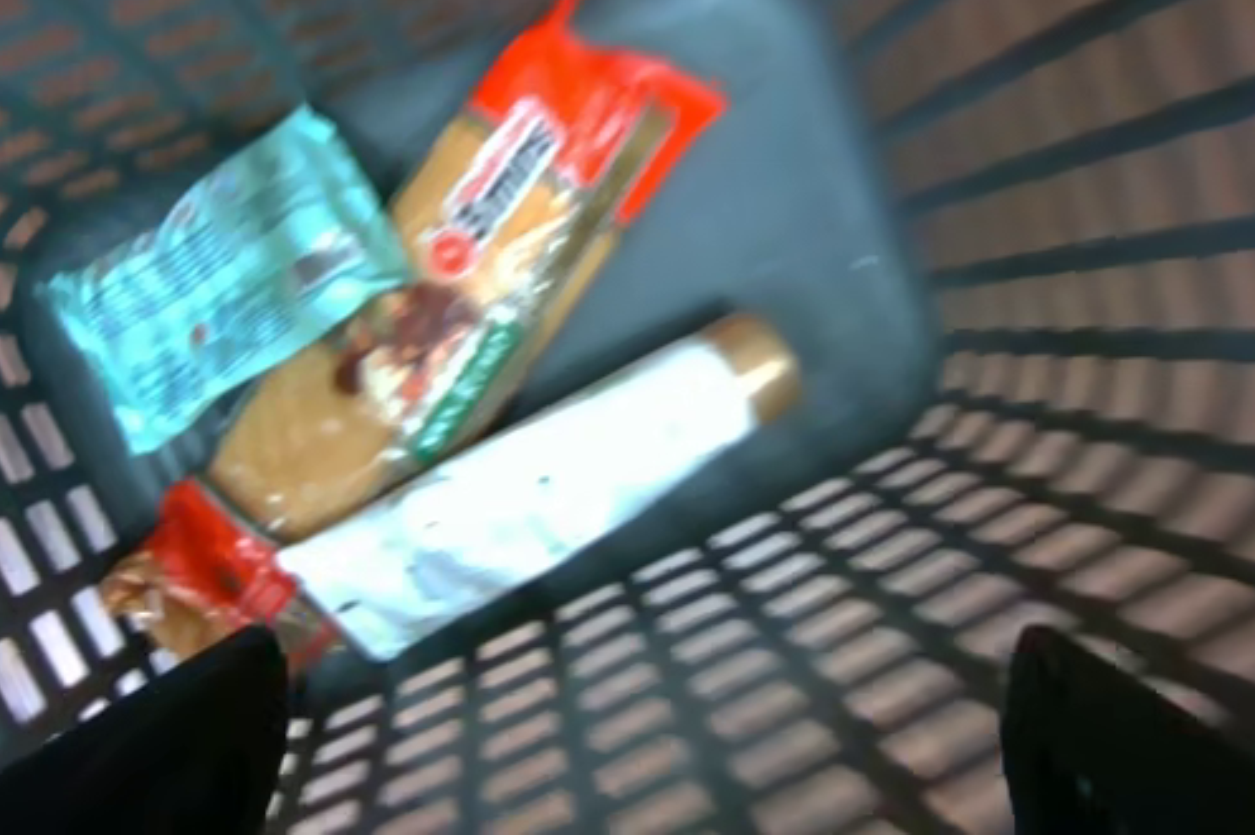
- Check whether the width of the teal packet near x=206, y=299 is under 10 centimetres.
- Yes
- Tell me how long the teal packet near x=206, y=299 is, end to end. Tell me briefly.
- That's around 12.3 centimetres.
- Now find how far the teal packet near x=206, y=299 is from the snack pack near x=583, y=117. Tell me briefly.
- They're about 15.9 centimetres apart.
